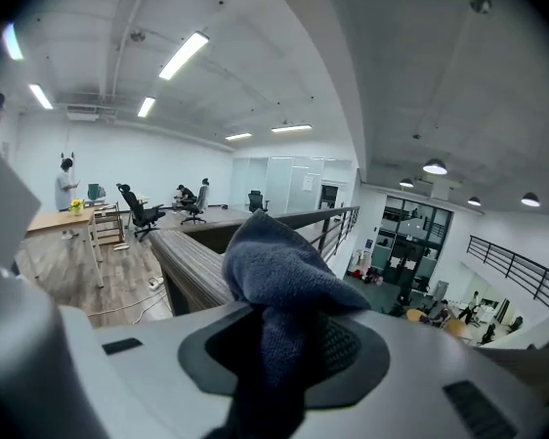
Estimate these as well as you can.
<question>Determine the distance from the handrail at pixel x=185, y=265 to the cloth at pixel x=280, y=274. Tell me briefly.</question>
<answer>Somewhere around 0.6 feet.</answer>
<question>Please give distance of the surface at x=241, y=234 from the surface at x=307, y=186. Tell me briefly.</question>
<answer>approx 18.1 feet</answer>
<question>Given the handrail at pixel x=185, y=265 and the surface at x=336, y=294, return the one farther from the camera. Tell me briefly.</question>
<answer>The handrail at pixel x=185, y=265 is the farther one.</answer>
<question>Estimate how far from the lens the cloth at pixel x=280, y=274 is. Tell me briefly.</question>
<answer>0.3 feet or so.</answer>
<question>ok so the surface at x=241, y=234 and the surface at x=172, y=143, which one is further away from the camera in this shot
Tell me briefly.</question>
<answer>The more distant is the surface at x=172, y=143.</answer>
